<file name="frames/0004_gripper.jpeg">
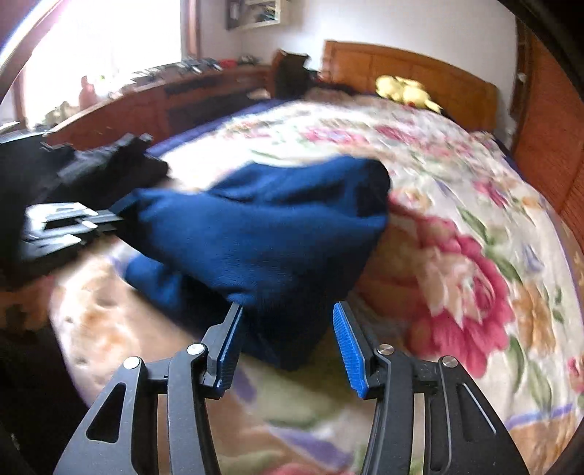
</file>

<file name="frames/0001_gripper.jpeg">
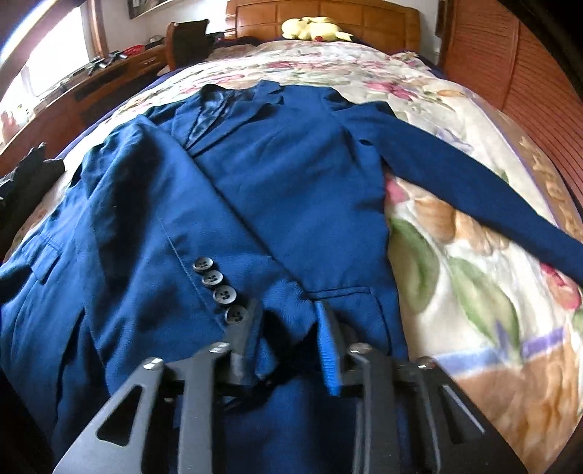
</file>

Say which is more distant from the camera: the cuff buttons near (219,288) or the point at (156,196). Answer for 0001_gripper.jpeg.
the point at (156,196)
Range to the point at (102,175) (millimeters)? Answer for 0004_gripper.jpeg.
293 millimeters
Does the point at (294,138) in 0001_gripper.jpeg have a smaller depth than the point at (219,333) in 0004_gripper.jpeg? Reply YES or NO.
NO
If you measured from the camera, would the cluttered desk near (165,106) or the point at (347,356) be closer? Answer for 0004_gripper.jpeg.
the point at (347,356)
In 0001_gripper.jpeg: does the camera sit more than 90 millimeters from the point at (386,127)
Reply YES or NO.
YES
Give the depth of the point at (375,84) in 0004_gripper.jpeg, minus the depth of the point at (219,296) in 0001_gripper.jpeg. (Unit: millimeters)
975 millimeters
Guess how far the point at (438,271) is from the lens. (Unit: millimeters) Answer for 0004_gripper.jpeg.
226 millimeters
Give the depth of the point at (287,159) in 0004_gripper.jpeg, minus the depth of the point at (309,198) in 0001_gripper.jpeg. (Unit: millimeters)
212 millimeters
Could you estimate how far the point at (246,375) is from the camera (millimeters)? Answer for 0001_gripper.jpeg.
67 millimeters
